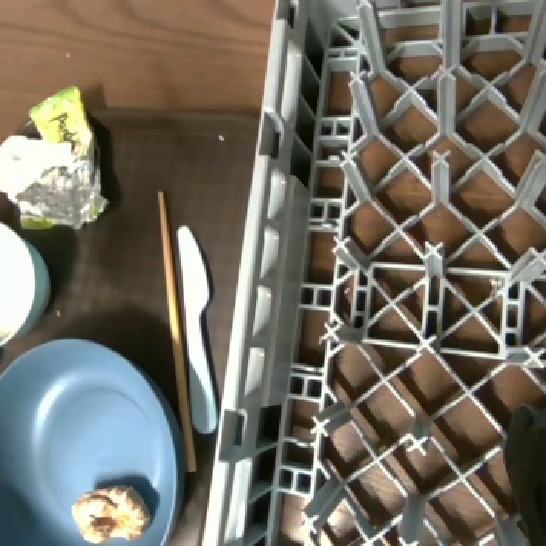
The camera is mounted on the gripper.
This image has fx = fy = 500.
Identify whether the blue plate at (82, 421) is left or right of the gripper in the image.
Left

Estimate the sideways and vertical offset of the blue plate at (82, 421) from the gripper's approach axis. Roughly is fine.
0.15 m to the left and 0.23 m down

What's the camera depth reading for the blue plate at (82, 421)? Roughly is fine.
0.44 m

